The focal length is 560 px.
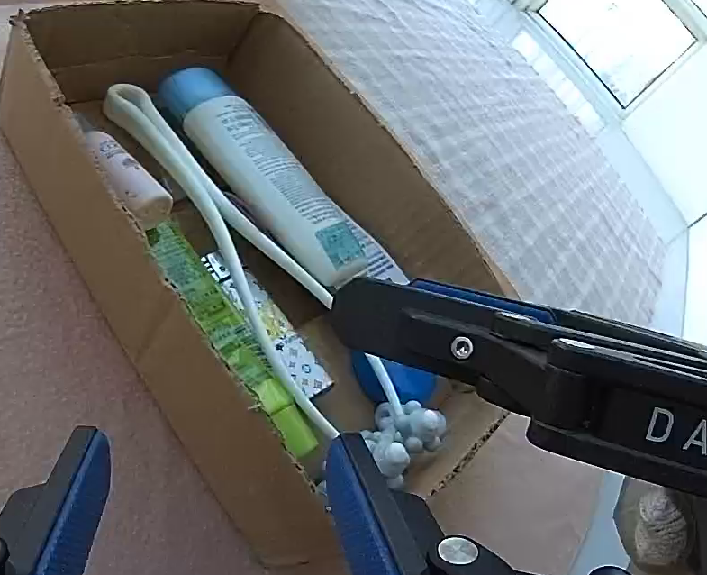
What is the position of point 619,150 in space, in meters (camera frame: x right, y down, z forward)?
(0.605, -0.295, 1.111)

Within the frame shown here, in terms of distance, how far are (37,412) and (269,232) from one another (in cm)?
13.4

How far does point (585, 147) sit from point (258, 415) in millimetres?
882

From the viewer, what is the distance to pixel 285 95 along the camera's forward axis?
1.068ft

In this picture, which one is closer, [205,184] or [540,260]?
[205,184]

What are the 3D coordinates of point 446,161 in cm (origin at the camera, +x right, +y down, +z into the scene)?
(8.6, -11.1, 48.8)

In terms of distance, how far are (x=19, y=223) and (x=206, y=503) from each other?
146 mm

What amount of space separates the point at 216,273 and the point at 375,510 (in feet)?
0.57

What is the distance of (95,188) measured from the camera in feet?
0.58

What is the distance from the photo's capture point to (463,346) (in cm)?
12.1

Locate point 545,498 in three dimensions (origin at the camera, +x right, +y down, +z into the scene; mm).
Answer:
(134, 136, 338)

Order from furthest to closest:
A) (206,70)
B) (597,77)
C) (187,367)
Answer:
(597,77)
(206,70)
(187,367)

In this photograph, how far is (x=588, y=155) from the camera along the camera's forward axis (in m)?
0.86

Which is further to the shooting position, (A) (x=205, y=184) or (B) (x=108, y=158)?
(A) (x=205, y=184)

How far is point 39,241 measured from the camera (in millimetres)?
212

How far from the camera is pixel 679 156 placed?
128.2cm

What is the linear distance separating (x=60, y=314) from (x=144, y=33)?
0.16 metres

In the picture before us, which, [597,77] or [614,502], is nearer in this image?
[614,502]

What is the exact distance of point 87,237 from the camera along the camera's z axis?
0.640ft

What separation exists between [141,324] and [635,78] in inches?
60.45

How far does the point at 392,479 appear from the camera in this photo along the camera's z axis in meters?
0.20

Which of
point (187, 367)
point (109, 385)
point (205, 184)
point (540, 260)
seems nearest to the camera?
point (187, 367)

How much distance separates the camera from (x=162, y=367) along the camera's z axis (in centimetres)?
19.3
